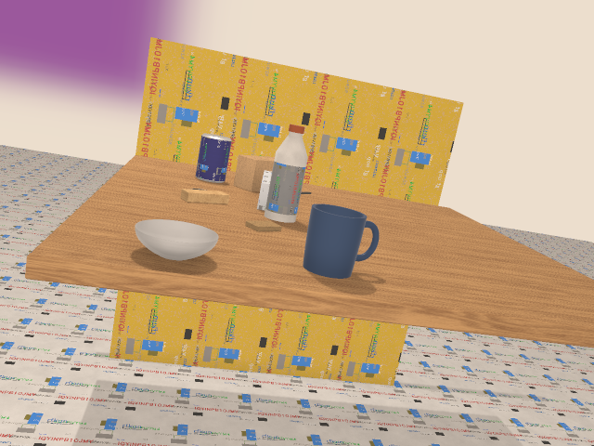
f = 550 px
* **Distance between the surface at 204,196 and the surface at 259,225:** 18.9cm
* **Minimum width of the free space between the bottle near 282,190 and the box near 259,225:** 5.3cm
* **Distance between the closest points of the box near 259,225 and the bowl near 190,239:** 18.7cm
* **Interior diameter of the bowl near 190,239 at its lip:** 10.5cm
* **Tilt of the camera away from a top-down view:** 78°
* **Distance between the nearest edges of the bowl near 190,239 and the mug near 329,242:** 12.7cm
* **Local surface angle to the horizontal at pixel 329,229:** 89°
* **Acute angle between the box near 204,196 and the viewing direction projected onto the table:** 51°
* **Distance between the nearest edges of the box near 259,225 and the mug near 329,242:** 15.4cm
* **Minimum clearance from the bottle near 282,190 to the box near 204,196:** 8.5cm
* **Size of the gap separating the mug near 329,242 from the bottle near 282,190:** 23.8cm
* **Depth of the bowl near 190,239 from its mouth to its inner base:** 2.6cm
